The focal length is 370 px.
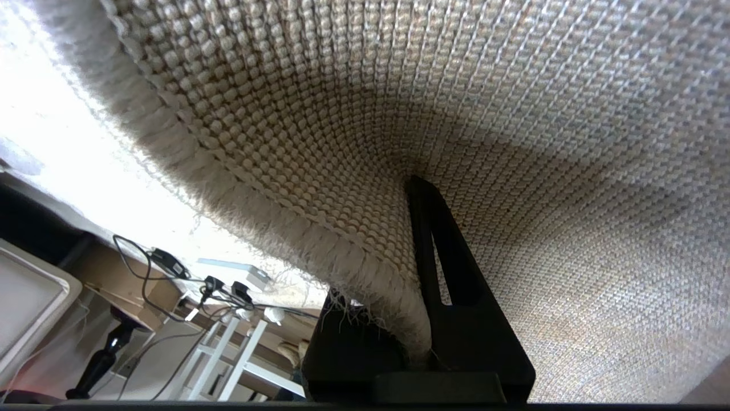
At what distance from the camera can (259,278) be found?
70.3 centimetres

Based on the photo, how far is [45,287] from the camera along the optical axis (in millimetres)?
845

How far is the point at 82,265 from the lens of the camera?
0.954m

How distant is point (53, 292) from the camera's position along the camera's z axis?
85.4cm

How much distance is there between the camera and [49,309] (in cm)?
84.8

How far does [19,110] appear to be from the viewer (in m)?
0.465

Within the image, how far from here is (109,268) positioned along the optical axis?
969 mm
